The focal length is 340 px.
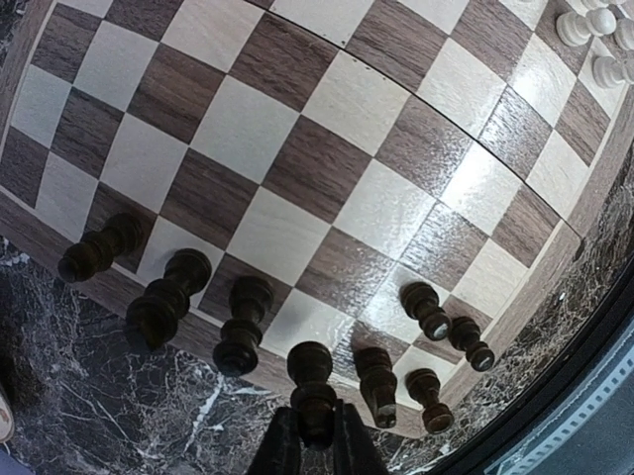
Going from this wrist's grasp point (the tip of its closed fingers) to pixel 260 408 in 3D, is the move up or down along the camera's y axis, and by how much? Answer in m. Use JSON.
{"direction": "down", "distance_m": 0.053}

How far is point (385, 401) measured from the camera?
114 millimetres

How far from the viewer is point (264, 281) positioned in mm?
133

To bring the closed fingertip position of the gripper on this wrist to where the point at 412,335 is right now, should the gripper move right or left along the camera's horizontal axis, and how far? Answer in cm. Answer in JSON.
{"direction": "right", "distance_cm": 4.4}

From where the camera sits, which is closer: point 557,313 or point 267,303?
point 267,303

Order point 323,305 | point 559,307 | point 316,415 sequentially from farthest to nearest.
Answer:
point 559,307, point 323,305, point 316,415

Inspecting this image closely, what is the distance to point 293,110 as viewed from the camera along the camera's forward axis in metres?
0.114

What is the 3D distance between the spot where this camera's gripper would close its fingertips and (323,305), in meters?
0.053

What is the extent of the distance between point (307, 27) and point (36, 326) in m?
0.243

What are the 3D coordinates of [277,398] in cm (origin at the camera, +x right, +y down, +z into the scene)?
(-1.9, 9.7, 19.2)

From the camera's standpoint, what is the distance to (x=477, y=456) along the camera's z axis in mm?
223

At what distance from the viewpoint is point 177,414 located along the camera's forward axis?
19.9 cm

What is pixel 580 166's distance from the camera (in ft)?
0.395

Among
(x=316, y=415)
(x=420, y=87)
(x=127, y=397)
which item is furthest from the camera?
(x=127, y=397)

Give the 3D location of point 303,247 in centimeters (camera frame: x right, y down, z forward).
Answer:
(-0.2, 0.3, 13.0)

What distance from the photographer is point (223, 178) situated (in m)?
0.121

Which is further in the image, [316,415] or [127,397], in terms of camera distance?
[127,397]

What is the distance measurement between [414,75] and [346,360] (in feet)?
0.401

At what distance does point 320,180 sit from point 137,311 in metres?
0.076

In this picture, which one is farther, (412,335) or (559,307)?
(559,307)

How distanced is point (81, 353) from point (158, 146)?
0.161 m

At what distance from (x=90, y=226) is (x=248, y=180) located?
73 millimetres

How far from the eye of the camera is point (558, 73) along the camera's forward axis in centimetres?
10.7

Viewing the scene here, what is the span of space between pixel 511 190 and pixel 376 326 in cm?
8.2

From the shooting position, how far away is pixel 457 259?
133 millimetres

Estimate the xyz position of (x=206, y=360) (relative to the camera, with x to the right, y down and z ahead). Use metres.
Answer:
(-0.047, 0.056, 0.146)

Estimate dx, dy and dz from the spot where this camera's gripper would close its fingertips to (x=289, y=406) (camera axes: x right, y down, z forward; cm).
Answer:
(-1.4, 5.0, 10.2)
